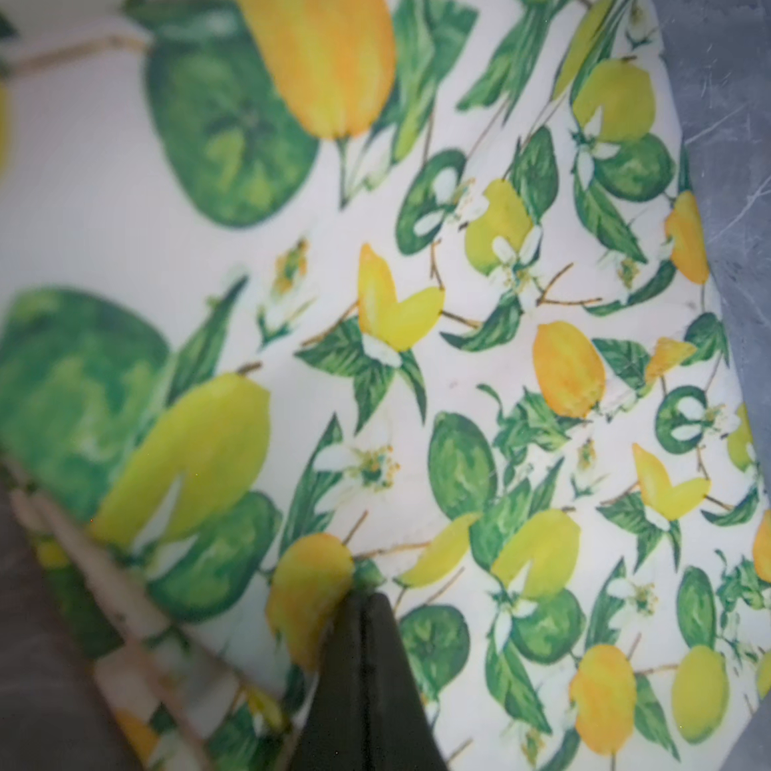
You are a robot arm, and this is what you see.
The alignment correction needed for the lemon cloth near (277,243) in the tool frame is 12 millimeters left and 73 millimeters up.
